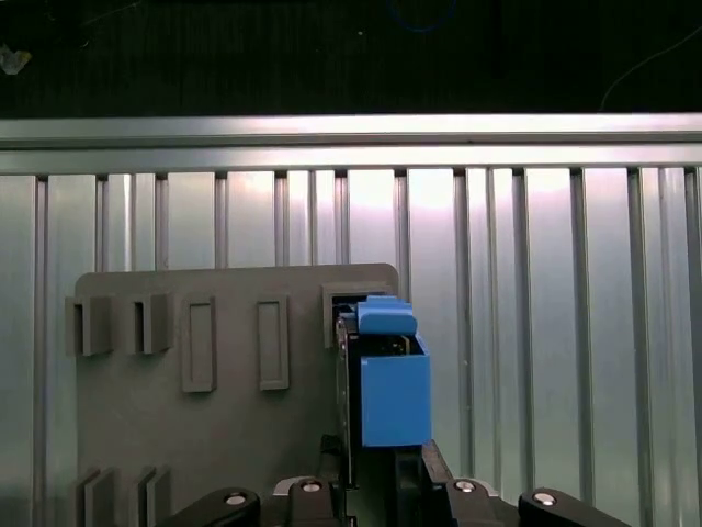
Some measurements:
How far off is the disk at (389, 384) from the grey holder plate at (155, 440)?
Just about 21.6cm.

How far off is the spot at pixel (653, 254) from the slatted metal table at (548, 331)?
Just about 8.9cm.

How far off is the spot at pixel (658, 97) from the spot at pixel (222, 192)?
Just about 129.0cm.

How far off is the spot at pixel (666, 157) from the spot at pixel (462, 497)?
Just about 29.8cm.

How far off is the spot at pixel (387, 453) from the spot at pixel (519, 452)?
Just about 19.9cm.

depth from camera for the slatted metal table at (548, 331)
About 28.7cm.

